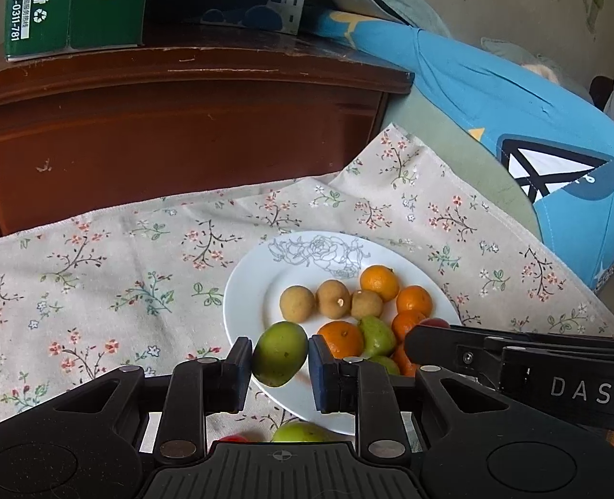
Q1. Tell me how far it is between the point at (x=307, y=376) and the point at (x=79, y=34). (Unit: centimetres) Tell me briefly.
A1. They're about 29.9 cm apart.

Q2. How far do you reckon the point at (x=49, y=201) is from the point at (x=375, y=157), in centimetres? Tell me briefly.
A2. It's about 34.9 cm.

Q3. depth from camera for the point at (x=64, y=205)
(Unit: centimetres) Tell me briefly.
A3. 27.6 cm.

